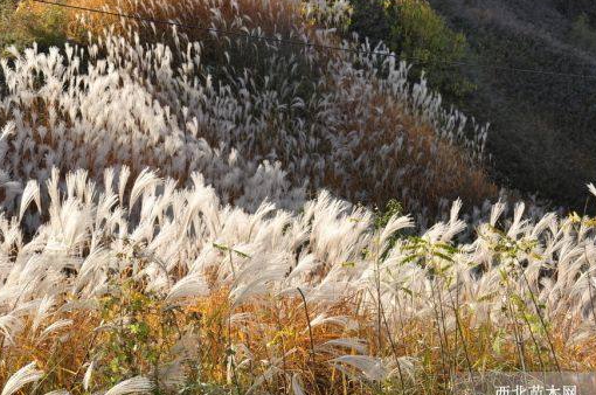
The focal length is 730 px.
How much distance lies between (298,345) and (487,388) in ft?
2.42

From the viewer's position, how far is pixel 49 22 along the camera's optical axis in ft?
25.9

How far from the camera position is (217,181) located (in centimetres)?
573

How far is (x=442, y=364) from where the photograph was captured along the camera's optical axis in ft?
9.62

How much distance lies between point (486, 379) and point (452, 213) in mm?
813

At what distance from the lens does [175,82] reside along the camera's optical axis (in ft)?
23.4

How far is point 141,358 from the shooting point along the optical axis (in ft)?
8.25

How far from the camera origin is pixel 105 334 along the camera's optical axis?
2.69 meters

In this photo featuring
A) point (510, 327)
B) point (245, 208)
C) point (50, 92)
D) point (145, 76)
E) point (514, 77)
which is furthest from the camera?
point (514, 77)

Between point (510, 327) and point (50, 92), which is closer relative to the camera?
point (510, 327)

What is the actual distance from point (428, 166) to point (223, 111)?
220 centimetres

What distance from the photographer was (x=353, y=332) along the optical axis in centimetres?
305

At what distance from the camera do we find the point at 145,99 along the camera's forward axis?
21.5 feet

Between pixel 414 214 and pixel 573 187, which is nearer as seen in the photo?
pixel 414 214

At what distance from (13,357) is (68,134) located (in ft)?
11.2

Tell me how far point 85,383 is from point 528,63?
14433 millimetres

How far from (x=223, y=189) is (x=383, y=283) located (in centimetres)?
275

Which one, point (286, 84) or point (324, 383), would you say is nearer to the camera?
point (324, 383)

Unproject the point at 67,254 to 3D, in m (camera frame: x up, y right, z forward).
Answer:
(-0.19, -0.78, 2.43)

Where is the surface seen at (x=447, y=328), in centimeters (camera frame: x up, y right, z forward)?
(-56, 63, 307)

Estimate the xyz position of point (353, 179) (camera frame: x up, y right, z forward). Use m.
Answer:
(0.18, 0.54, 7.03)

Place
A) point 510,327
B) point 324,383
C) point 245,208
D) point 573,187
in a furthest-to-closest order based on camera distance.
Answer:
point 573,187 → point 245,208 → point 510,327 → point 324,383

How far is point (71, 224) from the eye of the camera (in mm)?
2400
